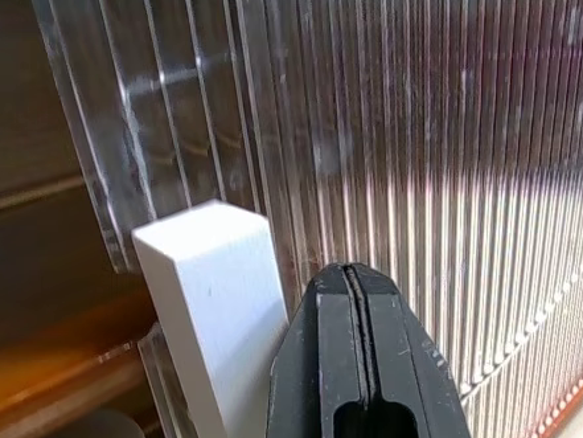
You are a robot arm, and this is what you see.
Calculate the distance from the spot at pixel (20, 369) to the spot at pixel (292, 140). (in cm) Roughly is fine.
7cm
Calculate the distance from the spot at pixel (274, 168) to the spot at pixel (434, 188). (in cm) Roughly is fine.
5cm
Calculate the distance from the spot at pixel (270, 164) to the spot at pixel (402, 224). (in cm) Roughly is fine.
5cm
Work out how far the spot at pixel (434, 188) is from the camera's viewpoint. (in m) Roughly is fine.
0.14m
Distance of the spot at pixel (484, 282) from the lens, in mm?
176mm
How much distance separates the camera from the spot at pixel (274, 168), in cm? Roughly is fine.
11cm
